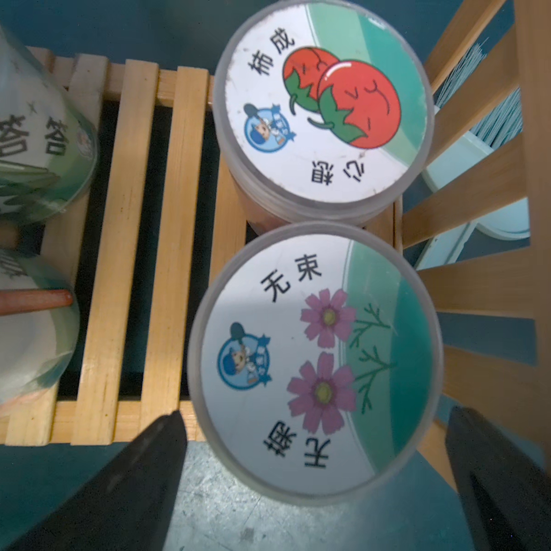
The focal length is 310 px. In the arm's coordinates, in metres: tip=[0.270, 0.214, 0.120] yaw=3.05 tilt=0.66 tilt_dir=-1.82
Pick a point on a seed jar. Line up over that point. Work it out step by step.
Seed jar: pixel (315, 363)
Going straight down, the gripper lands at: (314, 435)
Error right in the picture ≈ -0.001 m
Error up in the picture ≈ 0.020 m
Picture right, in the arm's axes = (cos(yaw), sin(yaw)) = (cos(3.05), sin(3.05)) = (-0.996, 0.091)
Picture up, in the arm's axes = (-sin(yaw), cos(yaw)) = (-0.091, -0.996)
Move = error right * picture right + error up * picture up = -0.001 * (-0.996, 0.091) + 0.020 * (-0.091, -0.996) = (-0.001, -0.020) m
New position = tip + move = (0.270, 0.214) + (-0.001, -0.020) = (0.269, 0.194) m
Distance to move = sqrt((-0.001)^2 + (-0.020)^2) = 0.02002 m
Already lined up (within 0.02 m)? 0.02002 >= 0.02, so no
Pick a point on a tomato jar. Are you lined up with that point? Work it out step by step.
Tomato jar: pixel (322, 102)
Going straight down, the gripper lands at: (314, 435)
Error right in the picture ≈ 0.002 m
Error up in the picture ≈ 0.108 m
Picture right, in the arm's axes = (cos(yaw), sin(yaw)) = (cos(3.05), sin(3.05)) = (-0.996, 0.091)
Picture up, in the arm's axes = (-sin(yaw), cos(yaw)) = (-0.091, -0.996)
Move = error right * picture right + error up * picture up = 0.002 * (-0.996, 0.091) + 0.108 * (-0.091, -0.996) = (-0.012, -0.107) m
New position = tip + move = (0.270, 0.214) + (-0.012, -0.107) = (0.258, 0.107) m
Distance to move = sqrt((-0.012)^2 + (-0.107)^2) = 0.108 m
Lined up (within 0.02 m)? 0.108 >= 0.02, so no
